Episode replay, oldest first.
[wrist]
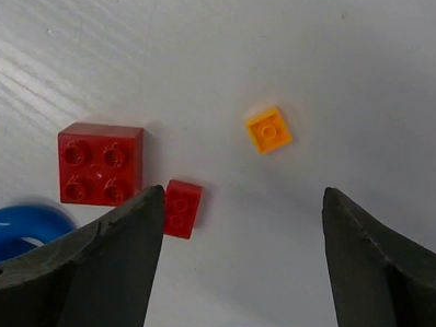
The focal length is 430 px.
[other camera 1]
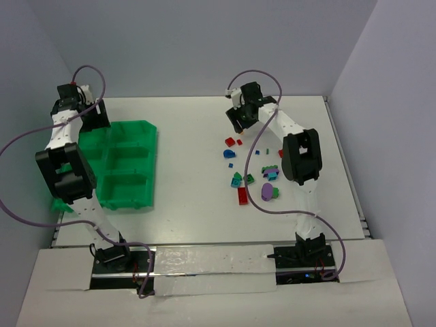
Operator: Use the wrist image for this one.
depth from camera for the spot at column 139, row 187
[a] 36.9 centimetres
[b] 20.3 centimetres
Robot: [b] 20.3 centimetres
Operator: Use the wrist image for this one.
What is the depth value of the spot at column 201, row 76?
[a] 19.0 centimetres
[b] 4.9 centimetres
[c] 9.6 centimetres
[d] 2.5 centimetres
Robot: [a] 19.0 centimetres
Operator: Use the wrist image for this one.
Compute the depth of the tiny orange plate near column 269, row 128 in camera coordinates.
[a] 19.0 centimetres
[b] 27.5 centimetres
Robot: [a] 19.0 centimetres
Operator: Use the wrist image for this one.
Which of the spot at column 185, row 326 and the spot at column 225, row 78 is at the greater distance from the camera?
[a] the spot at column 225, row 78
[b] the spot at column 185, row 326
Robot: [b] the spot at column 185, row 326
